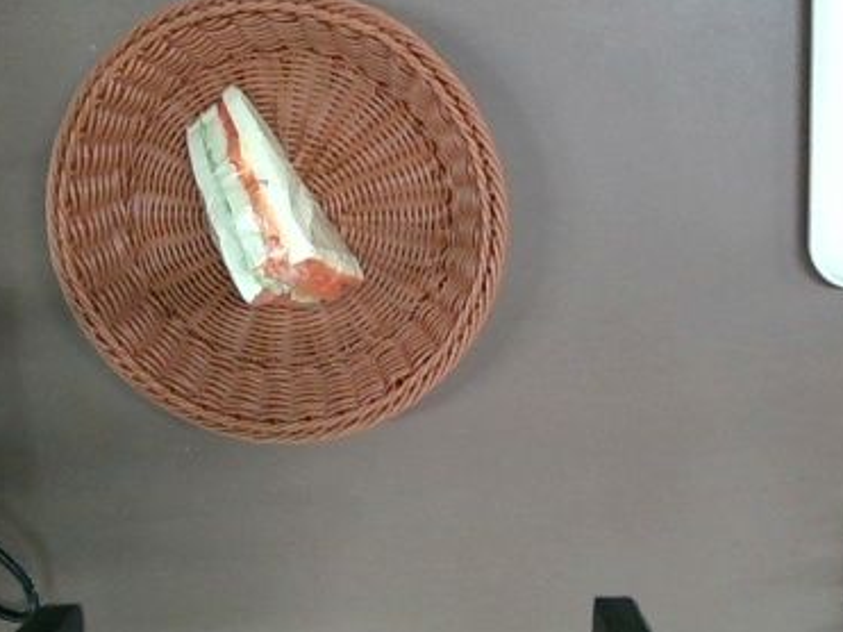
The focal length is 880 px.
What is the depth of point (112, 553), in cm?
65.0
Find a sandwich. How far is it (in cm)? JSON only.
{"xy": [266, 203], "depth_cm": 52.7}
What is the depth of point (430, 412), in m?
0.637
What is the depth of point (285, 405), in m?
0.597
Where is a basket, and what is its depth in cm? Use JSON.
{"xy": [412, 155], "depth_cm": 59.3}
